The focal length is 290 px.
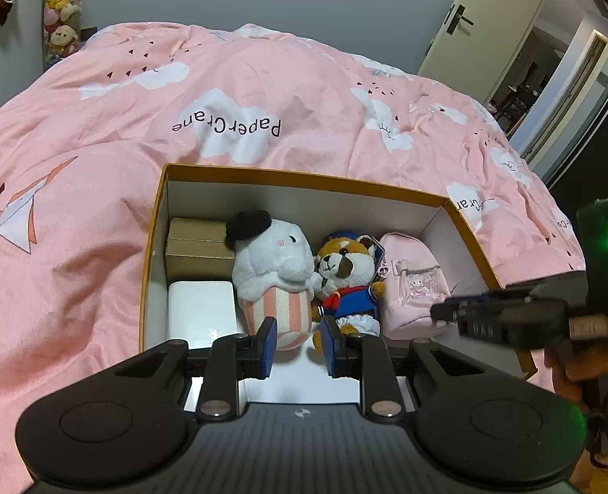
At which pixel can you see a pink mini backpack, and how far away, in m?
(410, 286), 0.279 m

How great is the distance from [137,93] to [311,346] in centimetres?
43.4

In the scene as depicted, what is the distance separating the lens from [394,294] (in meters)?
0.27

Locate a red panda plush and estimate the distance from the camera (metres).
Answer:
(344,274), 0.264 metres

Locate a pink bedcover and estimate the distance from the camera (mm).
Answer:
(222, 91), 367 mm

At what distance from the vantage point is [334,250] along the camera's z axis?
11.07 inches

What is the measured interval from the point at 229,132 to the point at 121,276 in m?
0.24

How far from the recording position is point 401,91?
74.4cm

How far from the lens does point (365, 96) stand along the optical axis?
504 mm

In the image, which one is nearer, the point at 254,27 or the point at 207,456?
the point at 207,456

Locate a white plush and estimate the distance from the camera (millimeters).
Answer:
(270, 262), 230 millimeters

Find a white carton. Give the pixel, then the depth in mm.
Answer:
(199, 309), 229 mm

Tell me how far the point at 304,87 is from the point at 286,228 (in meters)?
0.28

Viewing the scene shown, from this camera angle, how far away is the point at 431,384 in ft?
0.23

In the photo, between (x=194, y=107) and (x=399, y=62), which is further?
(x=399, y=62)

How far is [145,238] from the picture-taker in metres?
0.25

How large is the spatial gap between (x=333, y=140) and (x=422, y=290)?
0.25m

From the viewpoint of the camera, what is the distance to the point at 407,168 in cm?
48.5

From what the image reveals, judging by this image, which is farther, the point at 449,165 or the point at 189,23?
the point at 189,23

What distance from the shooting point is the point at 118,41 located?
1.645 ft

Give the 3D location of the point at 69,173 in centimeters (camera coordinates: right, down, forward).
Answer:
(-23.8, -7.6, 21.6)

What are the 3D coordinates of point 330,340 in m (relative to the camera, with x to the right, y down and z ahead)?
(0.011, 0.038, 0.115)

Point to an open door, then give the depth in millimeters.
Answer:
(476, 32), 1392 millimeters
